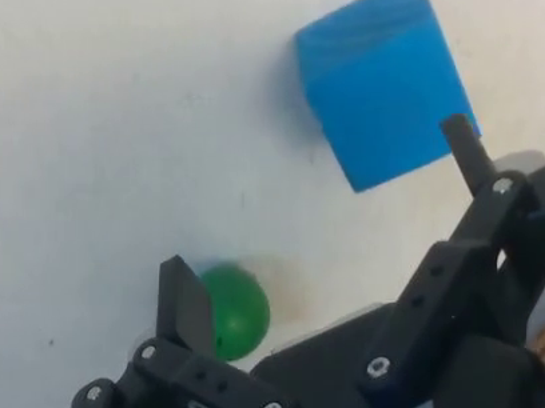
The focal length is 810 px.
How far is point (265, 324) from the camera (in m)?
0.371
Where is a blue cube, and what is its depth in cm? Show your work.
Position in the image: (378, 71)
Edge pixels: (316, 113), (451, 55)
Span in pixels = √((451 - 316)² + (113 - 55)²) = 147 px
True span ≈ 4.7 cm
Depth = focal length · true span / span in pixels = 810 · 4.7 / 147 = 25.9 cm
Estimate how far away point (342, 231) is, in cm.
37.3
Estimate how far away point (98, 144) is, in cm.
35.0
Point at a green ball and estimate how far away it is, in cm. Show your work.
Position in the image: (238, 299)
Edge pixels: (230, 264), (246, 355)
Span in pixels = √((246 - 230)² + (355 - 264)²) = 92 px
True span ≈ 4.3 cm
Depth = focal length · true span / span in pixels = 810 · 4.3 / 92 = 37.9 cm
